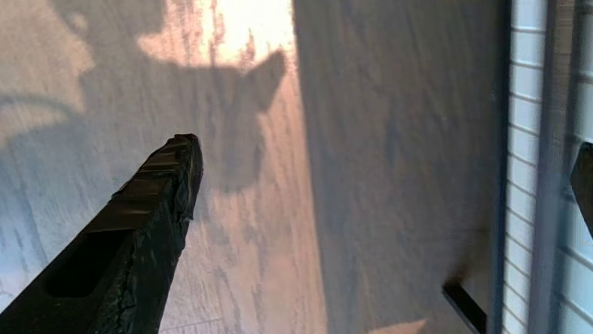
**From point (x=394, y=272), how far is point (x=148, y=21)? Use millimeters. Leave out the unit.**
313

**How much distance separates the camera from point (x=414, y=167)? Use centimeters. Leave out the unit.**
44.6

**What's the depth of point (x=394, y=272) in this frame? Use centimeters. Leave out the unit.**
47.6

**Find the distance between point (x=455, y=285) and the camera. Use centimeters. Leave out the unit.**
49.4

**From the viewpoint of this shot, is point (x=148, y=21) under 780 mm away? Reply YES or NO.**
YES.

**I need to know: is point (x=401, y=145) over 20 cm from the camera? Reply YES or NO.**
YES.

